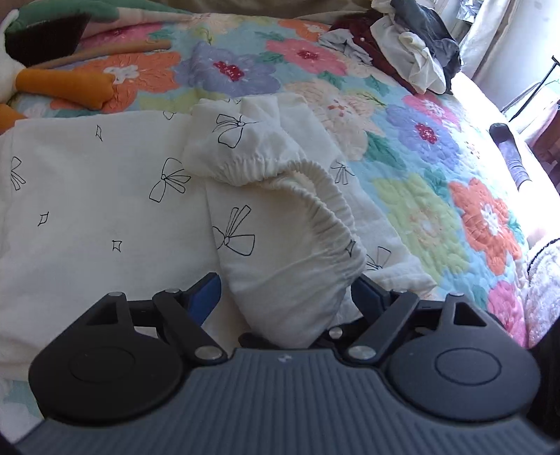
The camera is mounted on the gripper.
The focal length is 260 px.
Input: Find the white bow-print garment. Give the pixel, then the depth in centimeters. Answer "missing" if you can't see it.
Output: column 104, row 195, 16.9 centimetres
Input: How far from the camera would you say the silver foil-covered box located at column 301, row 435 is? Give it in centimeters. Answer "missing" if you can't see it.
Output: missing
